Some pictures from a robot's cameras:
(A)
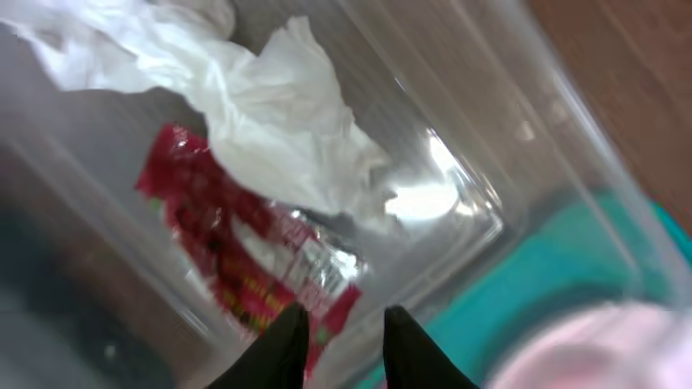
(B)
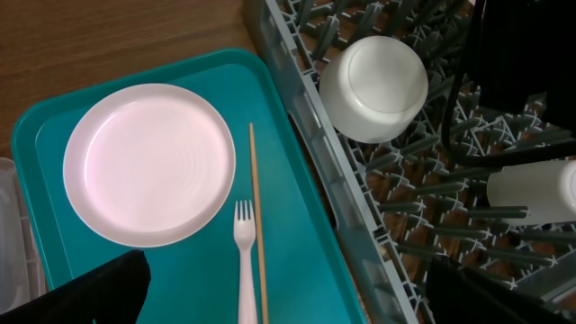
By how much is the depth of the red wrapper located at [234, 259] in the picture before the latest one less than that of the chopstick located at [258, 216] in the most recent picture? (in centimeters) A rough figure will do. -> 16 cm
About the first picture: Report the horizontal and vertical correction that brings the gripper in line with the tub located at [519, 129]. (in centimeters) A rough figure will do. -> 10 cm right / 2 cm up
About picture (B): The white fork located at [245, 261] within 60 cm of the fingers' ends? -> yep
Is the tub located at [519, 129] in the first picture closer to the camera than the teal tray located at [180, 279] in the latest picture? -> yep
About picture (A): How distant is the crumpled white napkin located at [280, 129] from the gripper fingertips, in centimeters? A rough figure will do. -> about 10 cm
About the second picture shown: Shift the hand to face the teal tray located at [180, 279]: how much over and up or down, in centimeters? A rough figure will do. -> 12 cm left / 19 cm down
